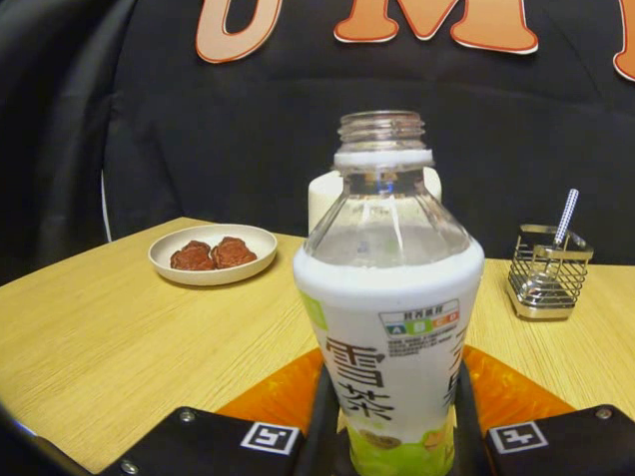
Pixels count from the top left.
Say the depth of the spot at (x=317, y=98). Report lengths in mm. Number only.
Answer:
508
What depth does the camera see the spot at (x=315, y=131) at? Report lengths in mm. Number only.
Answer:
532
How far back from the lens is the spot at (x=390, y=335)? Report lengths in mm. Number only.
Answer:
82
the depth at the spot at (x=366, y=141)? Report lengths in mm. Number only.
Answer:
88
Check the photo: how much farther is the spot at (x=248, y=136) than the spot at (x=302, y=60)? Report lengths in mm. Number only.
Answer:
104
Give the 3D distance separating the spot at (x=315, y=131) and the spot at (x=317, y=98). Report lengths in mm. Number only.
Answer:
66
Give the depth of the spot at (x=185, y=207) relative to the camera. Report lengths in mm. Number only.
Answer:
749
